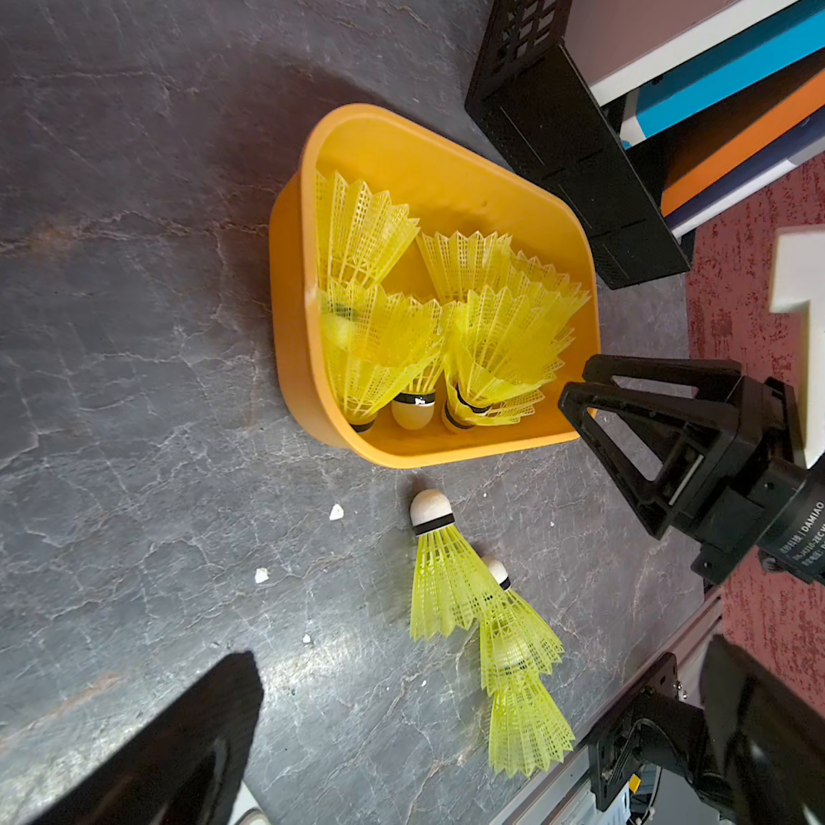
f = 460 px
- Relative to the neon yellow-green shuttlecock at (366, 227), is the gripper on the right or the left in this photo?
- Right.
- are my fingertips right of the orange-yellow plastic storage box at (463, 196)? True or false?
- True.
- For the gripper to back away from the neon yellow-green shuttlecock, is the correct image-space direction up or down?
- Down.
